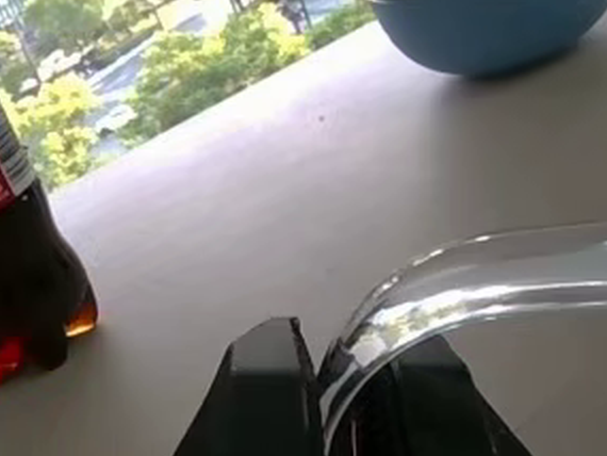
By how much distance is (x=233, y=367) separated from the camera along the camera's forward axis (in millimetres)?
80

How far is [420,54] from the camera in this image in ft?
1.348

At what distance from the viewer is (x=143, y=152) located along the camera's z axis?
0.525 metres

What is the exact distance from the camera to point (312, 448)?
0.069 meters

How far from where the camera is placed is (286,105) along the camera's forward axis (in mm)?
520

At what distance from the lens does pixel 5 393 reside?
0.318 m

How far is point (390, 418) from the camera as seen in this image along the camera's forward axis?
0.242ft

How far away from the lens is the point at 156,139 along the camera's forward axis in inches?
21.08

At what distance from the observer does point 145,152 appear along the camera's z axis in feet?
1.721
